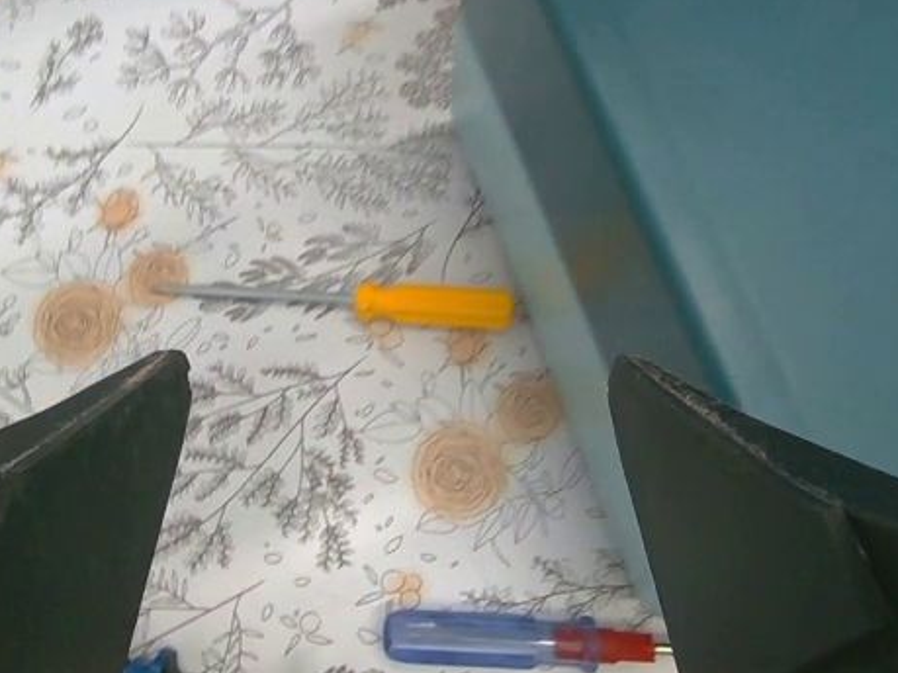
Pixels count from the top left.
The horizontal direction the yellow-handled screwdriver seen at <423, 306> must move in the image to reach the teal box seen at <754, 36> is right.
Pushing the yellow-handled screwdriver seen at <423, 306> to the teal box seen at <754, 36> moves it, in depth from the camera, closer
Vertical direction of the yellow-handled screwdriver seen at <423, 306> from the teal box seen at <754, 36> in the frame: down
